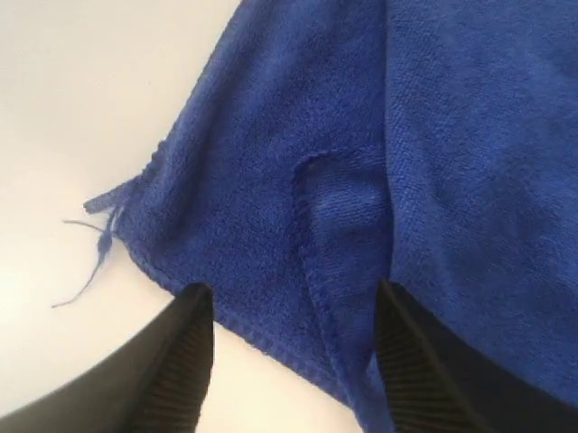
Prompt: Find the depth of the point at (x=68, y=266).
Response: 18.1 cm

Prompt: Find the depth of the point at (x=122, y=330).
Response: 17.6 cm

Prompt: Find the depth of the point at (x=514, y=53).
Response: 15.9 cm

Prompt: Find the depth of the point at (x=181, y=254).
Response: 16.6 cm

Prompt: Find the depth of the point at (x=282, y=90).
Response: 16.4 cm

